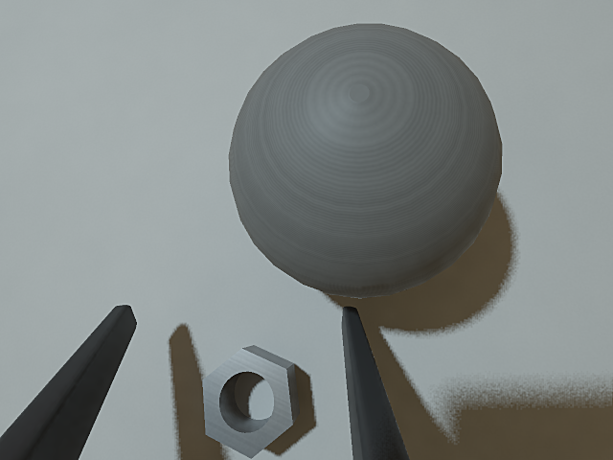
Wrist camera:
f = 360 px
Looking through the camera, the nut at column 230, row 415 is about 10.8 centimeters away.
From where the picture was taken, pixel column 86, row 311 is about 13.1 centimeters away.
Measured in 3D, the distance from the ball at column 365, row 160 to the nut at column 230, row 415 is 8.9 centimeters.
